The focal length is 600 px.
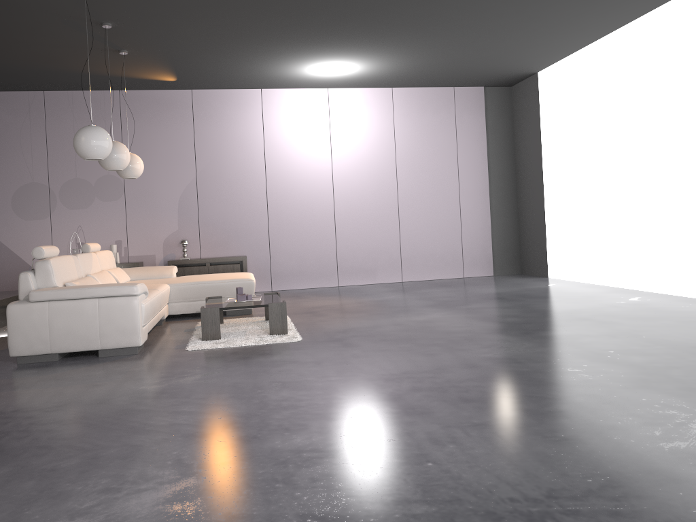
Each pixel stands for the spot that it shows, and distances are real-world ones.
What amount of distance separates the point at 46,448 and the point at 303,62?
5.97 metres

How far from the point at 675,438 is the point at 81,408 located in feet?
9.16

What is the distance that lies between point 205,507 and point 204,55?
6.09m

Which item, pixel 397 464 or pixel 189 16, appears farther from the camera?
pixel 189 16

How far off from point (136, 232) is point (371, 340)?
16.9 ft

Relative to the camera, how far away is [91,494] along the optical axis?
2.07m

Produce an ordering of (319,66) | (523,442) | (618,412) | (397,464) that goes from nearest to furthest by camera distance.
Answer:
1. (397,464)
2. (523,442)
3. (618,412)
4. (319,66)

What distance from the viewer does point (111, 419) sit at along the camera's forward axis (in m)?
2.94

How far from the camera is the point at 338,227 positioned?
910cm

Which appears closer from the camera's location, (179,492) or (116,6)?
(179,492)

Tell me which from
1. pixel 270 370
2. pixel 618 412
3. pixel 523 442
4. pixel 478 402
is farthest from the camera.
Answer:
pixel 270 370

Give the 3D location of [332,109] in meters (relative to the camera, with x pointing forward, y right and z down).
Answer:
(9.09, -0.23, -1.85)

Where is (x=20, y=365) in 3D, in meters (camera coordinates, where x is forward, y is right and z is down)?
(4.38, -2.39, 0.98)

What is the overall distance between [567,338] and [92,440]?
319 cm

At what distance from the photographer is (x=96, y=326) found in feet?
14.7

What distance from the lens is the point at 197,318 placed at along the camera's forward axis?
639 centimetres

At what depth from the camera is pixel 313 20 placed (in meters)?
6.13

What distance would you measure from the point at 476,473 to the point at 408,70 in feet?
22.7

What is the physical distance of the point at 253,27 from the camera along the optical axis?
6.24 meters

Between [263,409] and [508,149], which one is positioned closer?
[263,409]

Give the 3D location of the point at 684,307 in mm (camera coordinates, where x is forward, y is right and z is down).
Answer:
(5431, 3032, 688)

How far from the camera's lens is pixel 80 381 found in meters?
3.77

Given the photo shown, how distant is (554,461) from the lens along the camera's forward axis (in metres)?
2.15
